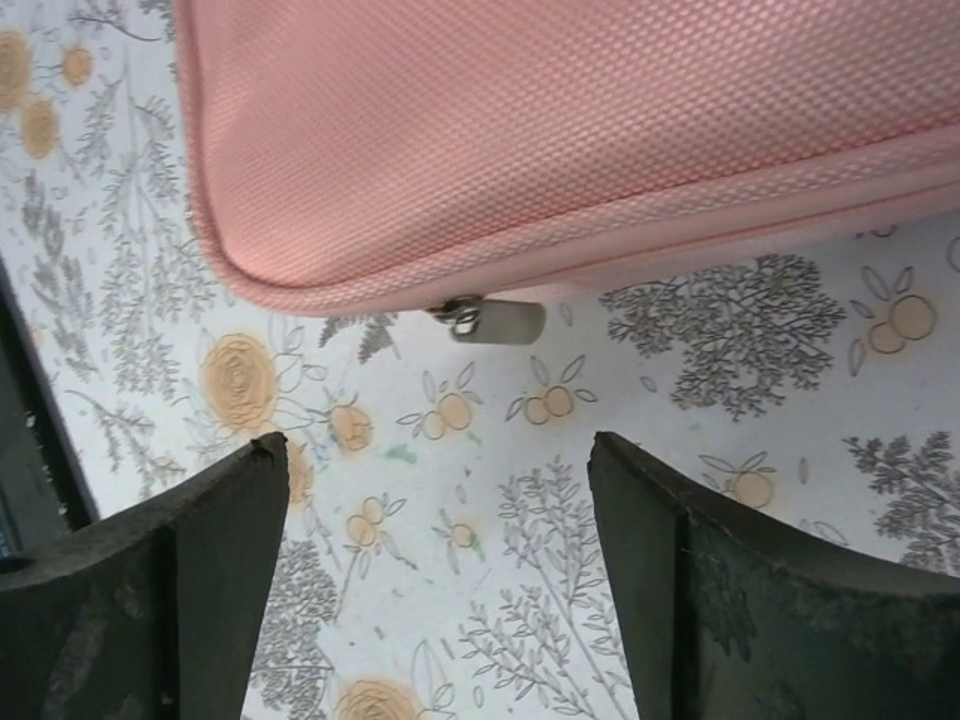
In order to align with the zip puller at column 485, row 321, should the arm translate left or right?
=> Right, that's it.
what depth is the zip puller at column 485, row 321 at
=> 0.141 m.
